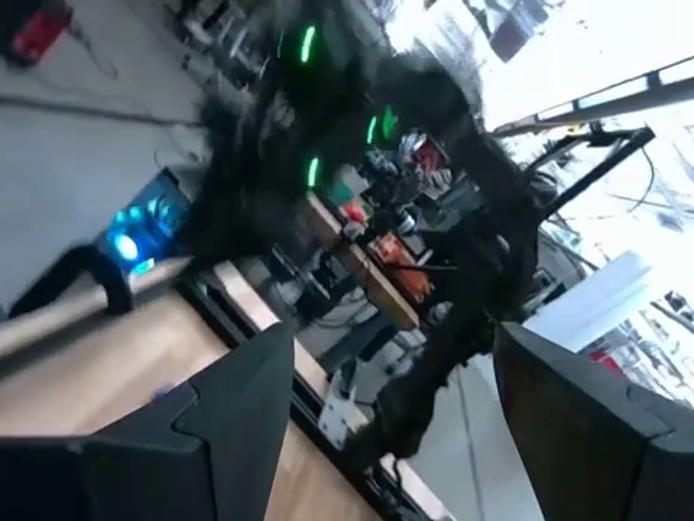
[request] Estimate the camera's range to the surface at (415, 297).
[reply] 1.854 m
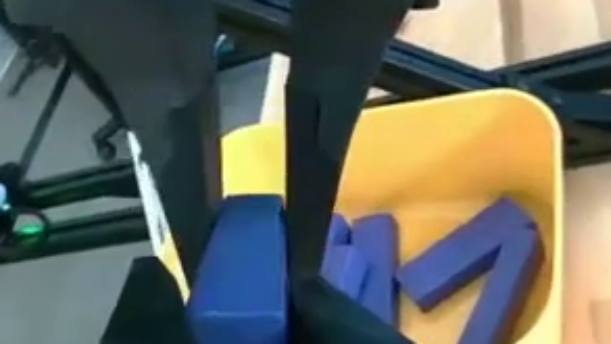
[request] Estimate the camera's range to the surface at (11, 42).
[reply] 3.001 m
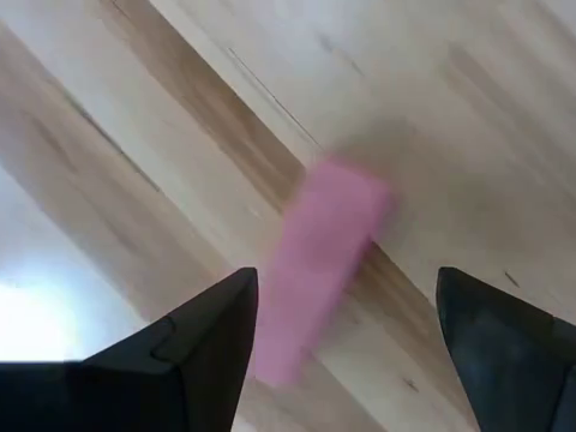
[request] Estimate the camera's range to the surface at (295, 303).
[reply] 0.128 m
